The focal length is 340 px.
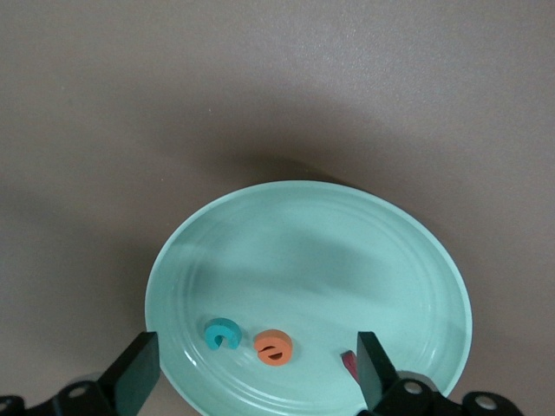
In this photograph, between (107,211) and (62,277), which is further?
(62,277)

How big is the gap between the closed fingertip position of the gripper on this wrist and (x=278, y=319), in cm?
6.8

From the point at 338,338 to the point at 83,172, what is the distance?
20.1 centimetres

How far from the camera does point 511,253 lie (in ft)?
0.662

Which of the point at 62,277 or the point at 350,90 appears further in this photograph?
the point at 62,277

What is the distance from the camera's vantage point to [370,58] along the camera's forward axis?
17.6 cm

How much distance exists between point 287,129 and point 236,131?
3.0 centimetres

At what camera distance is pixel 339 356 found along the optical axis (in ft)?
0.770

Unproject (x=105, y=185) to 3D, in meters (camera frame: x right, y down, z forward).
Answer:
(-0.113, -0.017, 0.216)

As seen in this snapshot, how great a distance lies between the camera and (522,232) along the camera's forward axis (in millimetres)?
197

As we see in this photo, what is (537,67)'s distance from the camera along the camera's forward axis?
16.9 cm

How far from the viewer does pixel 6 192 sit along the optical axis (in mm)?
225

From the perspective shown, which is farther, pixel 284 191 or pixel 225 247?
pixel 225 247

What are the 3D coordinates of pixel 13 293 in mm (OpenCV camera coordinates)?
(-202, 62, 252)

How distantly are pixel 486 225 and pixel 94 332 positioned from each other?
0.285m

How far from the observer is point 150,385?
0.141 m

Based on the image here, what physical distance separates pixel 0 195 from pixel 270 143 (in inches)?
7.41

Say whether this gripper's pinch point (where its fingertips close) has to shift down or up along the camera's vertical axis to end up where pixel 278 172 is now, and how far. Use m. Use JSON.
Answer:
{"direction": "up", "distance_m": 0.085}

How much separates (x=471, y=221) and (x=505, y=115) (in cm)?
6.1

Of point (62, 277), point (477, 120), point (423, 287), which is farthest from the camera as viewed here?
point (62, 277)

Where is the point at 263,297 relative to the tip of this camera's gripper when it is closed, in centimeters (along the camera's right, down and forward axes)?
(-0.1, -0.5, 6.2)

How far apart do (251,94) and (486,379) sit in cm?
24.7

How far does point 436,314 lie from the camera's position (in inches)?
8.20

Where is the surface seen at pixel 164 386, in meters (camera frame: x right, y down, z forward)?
(-0.093, 0.140, 0.267)

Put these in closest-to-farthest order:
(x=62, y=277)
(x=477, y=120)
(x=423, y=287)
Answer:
(x=477, y=120) → (x=423, y=287) → (x=62, y=277)

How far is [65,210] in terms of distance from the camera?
22.5 cm

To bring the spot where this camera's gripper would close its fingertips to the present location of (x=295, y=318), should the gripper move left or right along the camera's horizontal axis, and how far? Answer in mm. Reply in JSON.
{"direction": "right", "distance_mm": 21}
